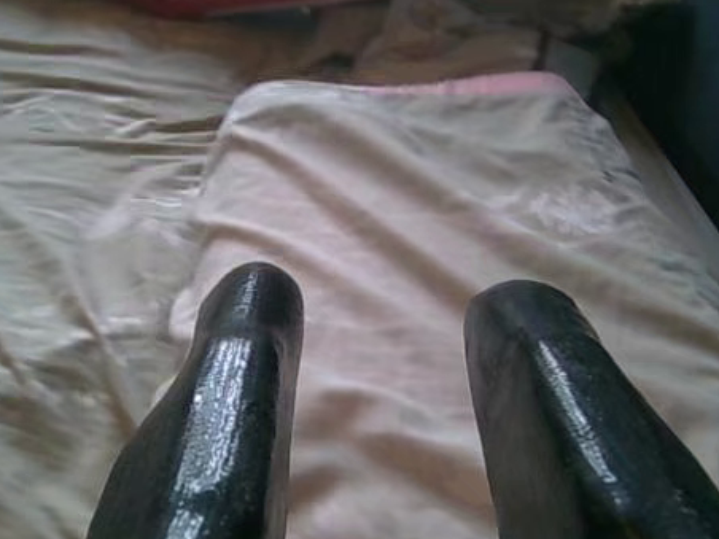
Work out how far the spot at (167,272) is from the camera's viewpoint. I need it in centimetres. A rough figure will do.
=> 53
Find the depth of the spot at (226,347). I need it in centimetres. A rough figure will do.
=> 7
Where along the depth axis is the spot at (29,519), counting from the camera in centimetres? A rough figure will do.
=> 37
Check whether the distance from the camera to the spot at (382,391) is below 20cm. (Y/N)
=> N
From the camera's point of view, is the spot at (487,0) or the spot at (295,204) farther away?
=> spot at (487,0)
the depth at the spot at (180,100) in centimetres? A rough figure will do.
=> 75
